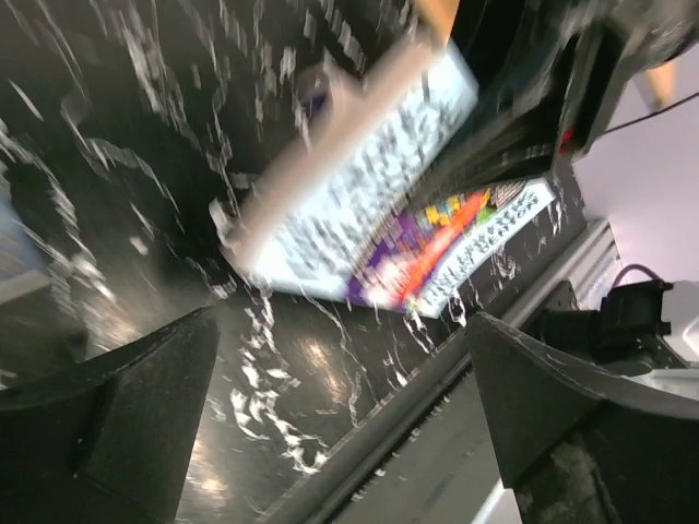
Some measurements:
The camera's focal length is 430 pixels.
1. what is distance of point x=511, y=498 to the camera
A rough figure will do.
Approximately 11 cm
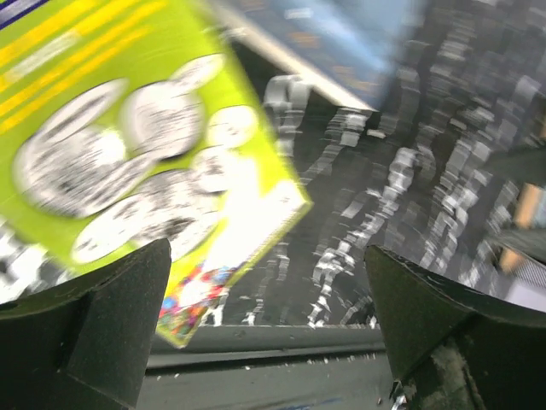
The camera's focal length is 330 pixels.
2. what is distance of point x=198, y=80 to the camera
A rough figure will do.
Approximately 17 cm
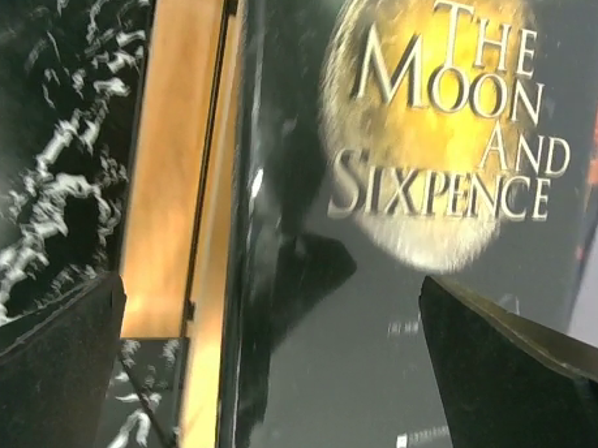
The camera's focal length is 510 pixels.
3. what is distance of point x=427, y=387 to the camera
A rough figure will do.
Approximately 19 cm
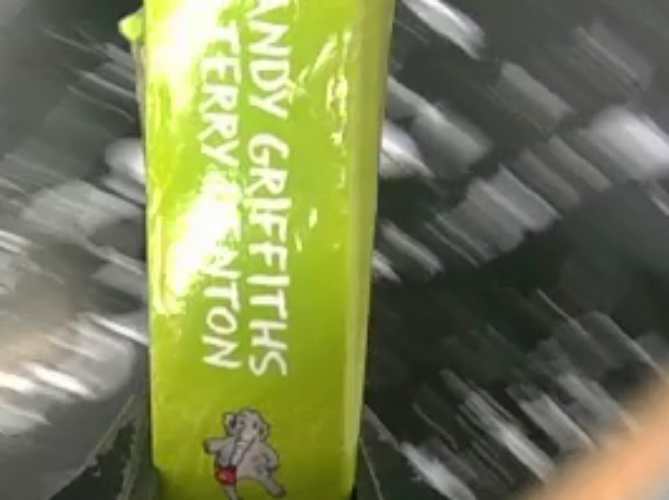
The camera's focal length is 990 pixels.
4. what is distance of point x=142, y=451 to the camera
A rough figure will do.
Approximately 11 cm
